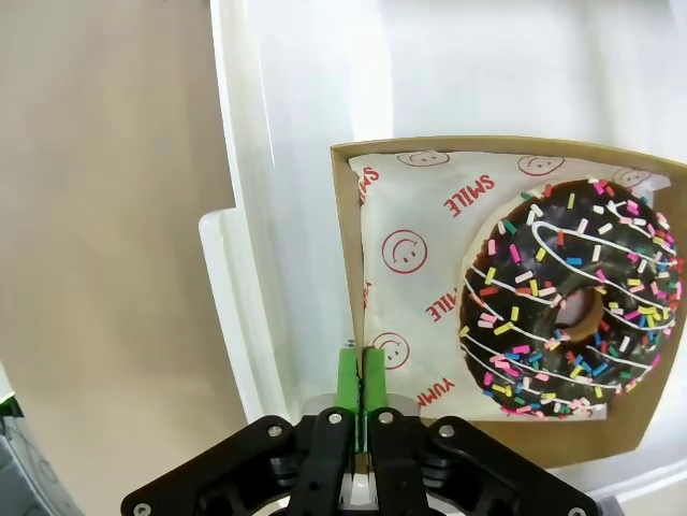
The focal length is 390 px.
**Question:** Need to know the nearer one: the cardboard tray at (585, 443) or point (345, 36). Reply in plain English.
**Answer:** The nearer to the camera, of the cardboard tray at (585, 443) and point (345, 36), is point (345, 36).

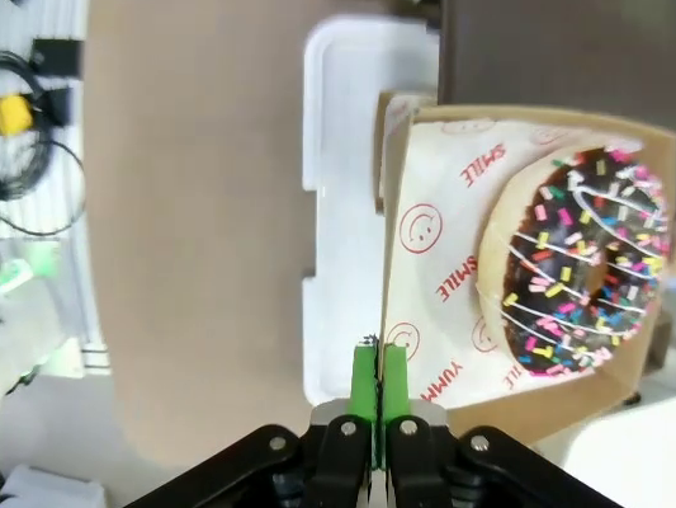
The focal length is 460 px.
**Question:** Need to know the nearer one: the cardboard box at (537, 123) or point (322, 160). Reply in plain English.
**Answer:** The nearer to the camera, of the cardboard box at (537, 123) and point (322, 160), is the cardboard box at (537, 123).

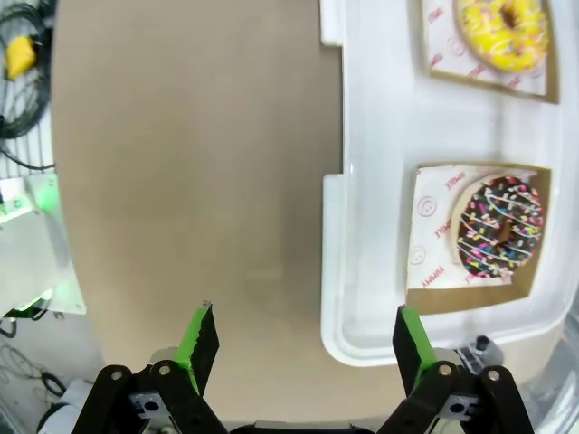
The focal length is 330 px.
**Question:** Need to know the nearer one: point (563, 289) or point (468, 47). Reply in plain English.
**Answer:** The nearer to the camera, of point (563, 289) and point (468, 47), is point (468, 47).

